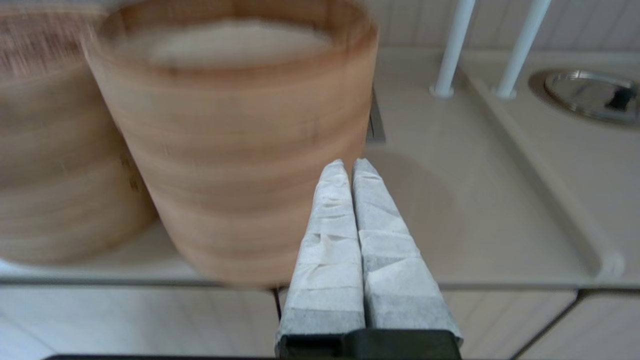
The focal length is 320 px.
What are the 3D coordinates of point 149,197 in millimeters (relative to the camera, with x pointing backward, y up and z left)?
(-448, -23, 240)

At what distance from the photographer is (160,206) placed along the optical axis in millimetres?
368

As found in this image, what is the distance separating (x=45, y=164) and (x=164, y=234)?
17.2cm

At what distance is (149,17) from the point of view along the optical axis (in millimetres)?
342

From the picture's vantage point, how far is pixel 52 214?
1.193 feet

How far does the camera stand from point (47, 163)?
328mm

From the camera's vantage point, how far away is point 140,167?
335 mm

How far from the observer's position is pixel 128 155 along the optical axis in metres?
0.385

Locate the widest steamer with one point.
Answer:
[235, 145]

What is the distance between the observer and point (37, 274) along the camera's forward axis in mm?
408

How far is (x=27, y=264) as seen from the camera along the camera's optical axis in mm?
408

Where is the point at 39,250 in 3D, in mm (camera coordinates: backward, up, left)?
(-392, -86, 347)
